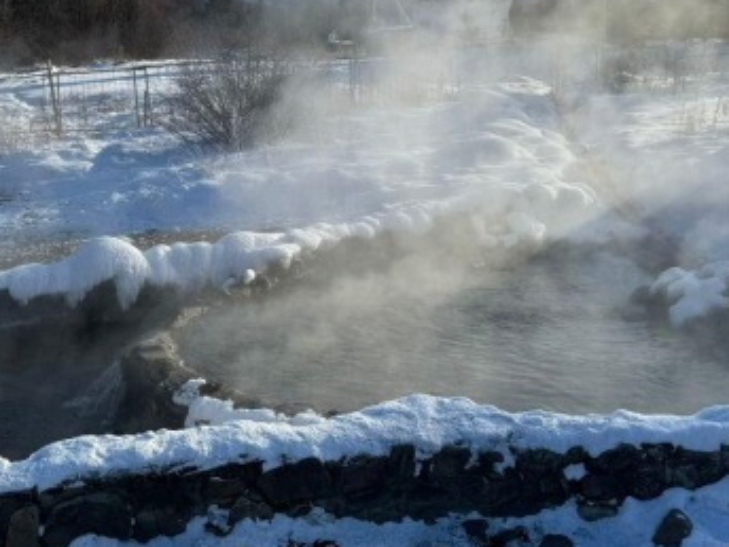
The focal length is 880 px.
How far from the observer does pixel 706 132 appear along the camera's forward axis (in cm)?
1189

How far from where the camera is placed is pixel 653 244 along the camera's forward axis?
847cm

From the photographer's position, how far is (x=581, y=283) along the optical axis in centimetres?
759

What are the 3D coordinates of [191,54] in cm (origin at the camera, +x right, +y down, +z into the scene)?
(-326, -414, 1622)

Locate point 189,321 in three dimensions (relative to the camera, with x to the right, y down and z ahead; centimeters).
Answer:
(-124, 34, 611)

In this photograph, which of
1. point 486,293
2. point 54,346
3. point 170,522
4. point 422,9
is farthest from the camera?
point 422,9

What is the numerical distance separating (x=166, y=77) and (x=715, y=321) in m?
15.3

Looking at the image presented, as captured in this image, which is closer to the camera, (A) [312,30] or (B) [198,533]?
(B) [198,533]

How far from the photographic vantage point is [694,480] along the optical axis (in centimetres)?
319

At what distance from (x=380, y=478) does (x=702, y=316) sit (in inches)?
162

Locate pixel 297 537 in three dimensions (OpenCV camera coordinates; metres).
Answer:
(-0.23, 0.88, 2.96)

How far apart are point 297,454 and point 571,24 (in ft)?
79.5

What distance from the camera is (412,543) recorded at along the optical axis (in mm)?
2997

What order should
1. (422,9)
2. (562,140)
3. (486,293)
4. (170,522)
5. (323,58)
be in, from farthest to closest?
(422,9) → (323,58) → (562,140) → (486,293) → (170,522)

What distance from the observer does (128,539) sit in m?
2.86

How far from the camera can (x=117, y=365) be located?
5.20m

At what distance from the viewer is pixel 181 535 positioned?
9.52 feet

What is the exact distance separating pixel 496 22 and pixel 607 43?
511 cm

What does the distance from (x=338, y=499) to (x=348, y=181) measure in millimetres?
6987

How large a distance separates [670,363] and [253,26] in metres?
11.5

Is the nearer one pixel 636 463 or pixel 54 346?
pixel 636 463

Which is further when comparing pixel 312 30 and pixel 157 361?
pixel 312 30

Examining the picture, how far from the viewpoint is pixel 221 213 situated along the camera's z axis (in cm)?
906
